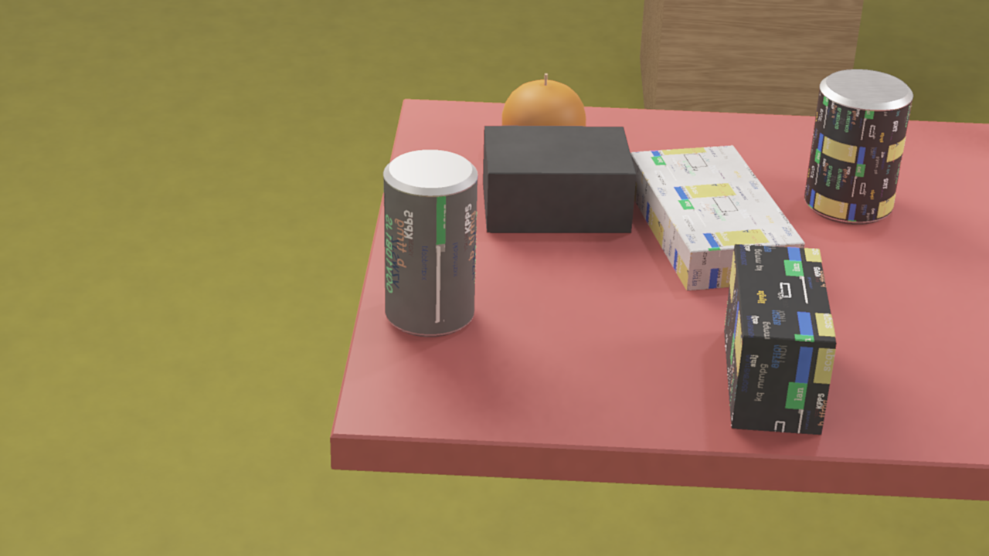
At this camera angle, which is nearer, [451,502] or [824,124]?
[824,124]

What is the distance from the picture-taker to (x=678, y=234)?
123.1 centimetres

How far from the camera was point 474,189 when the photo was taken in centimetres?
111.5

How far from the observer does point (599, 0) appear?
12.241 feet

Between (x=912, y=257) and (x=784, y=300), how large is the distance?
25.0cm

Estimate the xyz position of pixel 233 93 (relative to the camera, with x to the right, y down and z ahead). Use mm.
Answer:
(-527, -374, 3233)

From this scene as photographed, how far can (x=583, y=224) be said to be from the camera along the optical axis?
1290 millimetres

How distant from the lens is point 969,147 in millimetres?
1452

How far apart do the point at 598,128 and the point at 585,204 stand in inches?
3.48

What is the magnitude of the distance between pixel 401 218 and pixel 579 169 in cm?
21.4

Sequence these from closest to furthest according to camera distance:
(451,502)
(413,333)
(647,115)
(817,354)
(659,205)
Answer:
(817,354) < (413,333) < (659,205) < (647,115) < (451,502)

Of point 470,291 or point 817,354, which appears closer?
point 817,354

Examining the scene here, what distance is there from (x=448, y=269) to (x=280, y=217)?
5.592 feet

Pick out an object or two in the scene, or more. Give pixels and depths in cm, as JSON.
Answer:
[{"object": "can", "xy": [429, 242], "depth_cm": 111.2}]

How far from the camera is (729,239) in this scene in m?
1.221

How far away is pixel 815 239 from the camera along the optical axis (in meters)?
1.296

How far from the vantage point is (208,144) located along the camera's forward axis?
302.9 cm

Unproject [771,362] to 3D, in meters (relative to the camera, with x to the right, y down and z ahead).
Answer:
(0.180, 0.055, 1.040)
